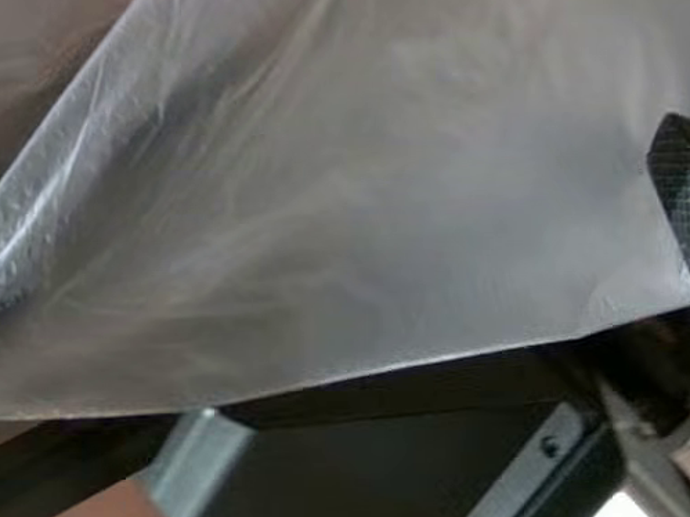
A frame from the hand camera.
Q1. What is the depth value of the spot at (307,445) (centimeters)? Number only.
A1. 35.7

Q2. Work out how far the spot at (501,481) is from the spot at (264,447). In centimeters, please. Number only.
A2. 20.5

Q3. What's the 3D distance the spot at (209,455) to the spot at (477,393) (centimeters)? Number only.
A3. 15.3

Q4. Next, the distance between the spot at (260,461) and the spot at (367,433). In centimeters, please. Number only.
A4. 5.5

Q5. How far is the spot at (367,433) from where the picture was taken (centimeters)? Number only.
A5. 38.1

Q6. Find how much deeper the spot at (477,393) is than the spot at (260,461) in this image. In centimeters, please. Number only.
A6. 9.4

